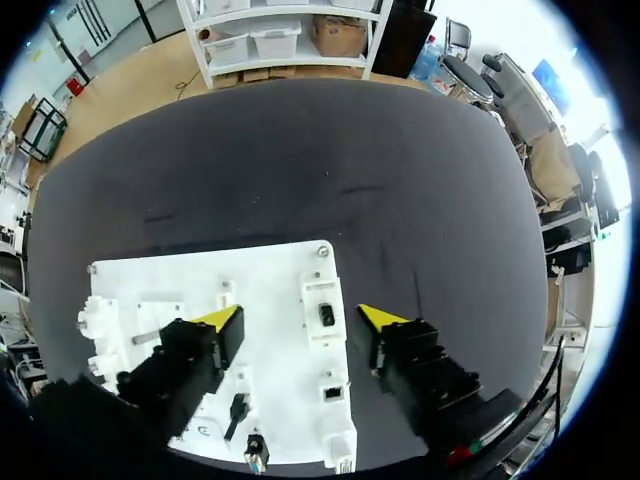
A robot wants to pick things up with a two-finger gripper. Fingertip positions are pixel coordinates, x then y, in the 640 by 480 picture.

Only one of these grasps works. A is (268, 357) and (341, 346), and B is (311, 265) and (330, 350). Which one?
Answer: B

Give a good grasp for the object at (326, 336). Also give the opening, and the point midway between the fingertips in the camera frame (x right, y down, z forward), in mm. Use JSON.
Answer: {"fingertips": [[289, 313], [352, 305]], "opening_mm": 52, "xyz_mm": [11, 62, 164]}

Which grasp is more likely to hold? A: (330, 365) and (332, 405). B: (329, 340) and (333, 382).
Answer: A

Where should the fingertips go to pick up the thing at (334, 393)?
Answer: [[331, 367], [335, 403]]

